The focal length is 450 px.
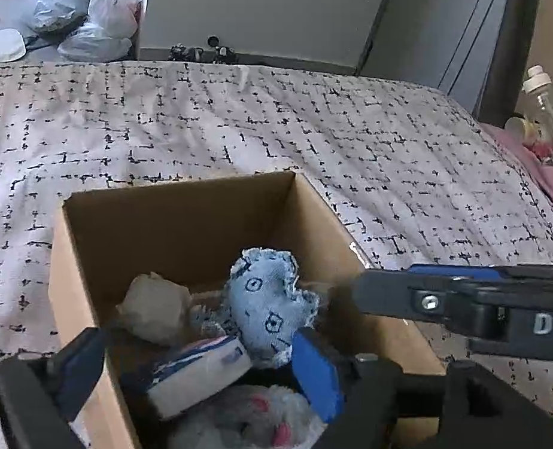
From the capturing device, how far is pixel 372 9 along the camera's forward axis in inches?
64.17

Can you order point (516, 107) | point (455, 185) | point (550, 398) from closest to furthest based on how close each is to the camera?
1. point (550, 398)
2. point (455, 185)
3. point (516, 107)

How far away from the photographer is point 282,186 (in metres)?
0.291

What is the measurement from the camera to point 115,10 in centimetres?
130.8

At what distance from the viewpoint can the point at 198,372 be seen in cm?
19.1

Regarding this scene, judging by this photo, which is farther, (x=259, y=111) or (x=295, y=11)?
(x=295, y=11)

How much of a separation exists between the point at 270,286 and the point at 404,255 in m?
0.231

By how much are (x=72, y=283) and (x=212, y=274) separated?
135mm

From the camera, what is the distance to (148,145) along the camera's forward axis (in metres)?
0.422

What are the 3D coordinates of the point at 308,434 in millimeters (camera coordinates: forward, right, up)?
(177, 16, -90)

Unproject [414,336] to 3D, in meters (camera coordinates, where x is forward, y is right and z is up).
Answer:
(0.224, 0.074, -0.058)

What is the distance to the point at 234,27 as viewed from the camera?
1.505m

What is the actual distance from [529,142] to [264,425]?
0.865m

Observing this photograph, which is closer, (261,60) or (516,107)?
(516,107)

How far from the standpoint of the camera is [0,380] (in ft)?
0.247

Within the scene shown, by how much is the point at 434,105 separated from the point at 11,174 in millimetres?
640

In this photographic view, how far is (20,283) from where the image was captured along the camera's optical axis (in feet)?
0.908

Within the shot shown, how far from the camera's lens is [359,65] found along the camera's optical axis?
1.802m

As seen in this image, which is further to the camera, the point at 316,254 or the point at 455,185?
the point at 455,185

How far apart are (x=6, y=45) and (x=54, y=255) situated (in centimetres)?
153.4

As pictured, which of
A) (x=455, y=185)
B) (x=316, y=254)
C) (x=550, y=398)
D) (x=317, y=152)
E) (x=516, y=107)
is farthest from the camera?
(x=516, y=107)

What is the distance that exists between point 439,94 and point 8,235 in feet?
2.414

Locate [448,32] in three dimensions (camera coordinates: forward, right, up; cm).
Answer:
(135.6, 61.2, 64.7)
